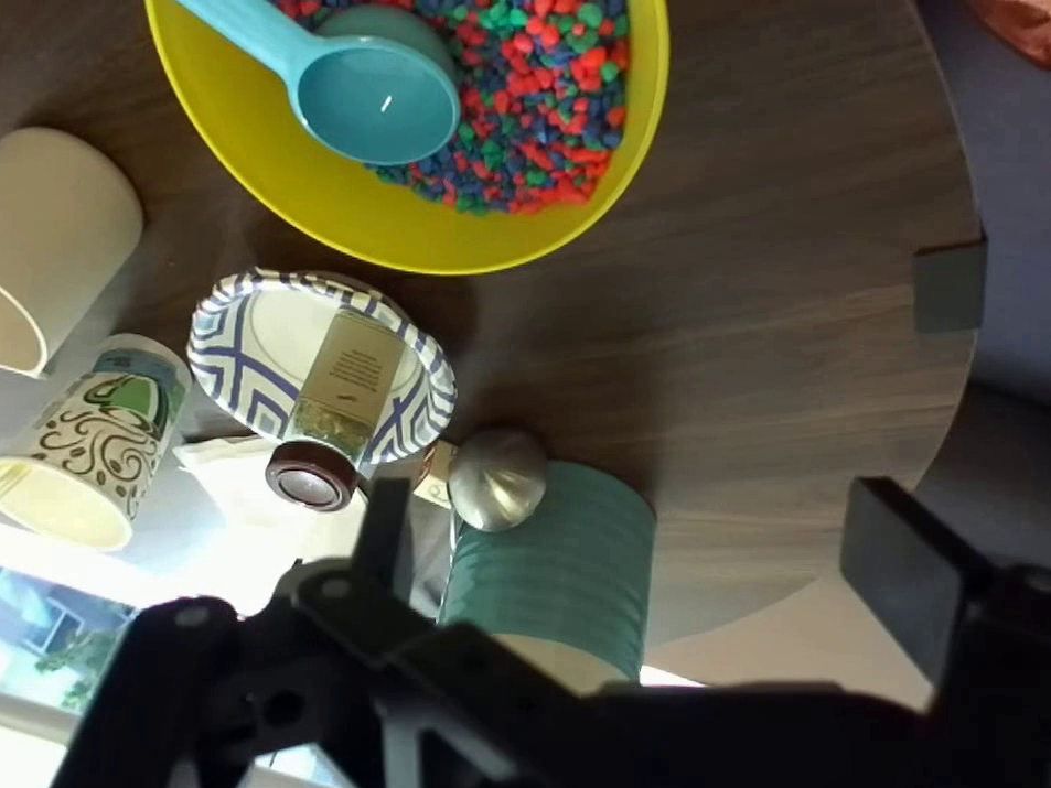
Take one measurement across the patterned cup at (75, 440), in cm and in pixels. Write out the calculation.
Real size ≈ 12.8 cm
Edges: (38, 531), (119, 335)
Size in pixels = sqrt((119 - 38)^2 + (531 - 335)^2) = 212 px
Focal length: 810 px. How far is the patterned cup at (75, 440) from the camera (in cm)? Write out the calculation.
Distance = focal length * real size / size in pixels = 810 * 12.8 / 212 = 48.9 cm
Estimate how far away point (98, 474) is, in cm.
44.3
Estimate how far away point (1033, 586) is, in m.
0.114
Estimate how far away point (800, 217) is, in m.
0.350
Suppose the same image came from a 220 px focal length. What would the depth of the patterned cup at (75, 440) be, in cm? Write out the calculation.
Distance = focal length * real size / size in pixels = 220 * 12.8 / 212 = 13.3 cm
